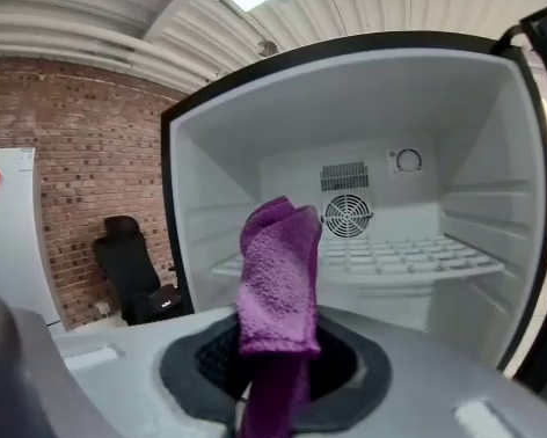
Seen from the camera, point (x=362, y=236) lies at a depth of 27.8 centimeters.
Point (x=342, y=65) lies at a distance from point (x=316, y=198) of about 22.4 centimeters.
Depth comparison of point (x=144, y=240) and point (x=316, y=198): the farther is point (x=144, y=240).
